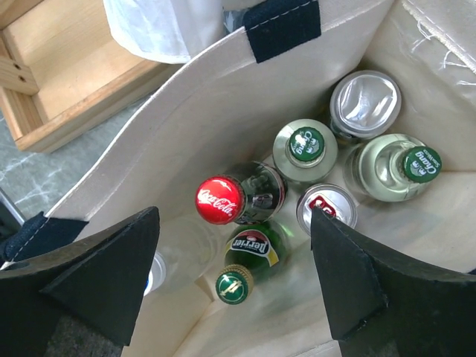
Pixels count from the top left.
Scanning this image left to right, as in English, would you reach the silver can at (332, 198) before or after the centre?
after
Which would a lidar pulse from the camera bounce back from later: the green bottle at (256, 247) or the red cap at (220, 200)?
the green bottle
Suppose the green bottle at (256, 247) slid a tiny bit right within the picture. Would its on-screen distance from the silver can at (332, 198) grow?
no
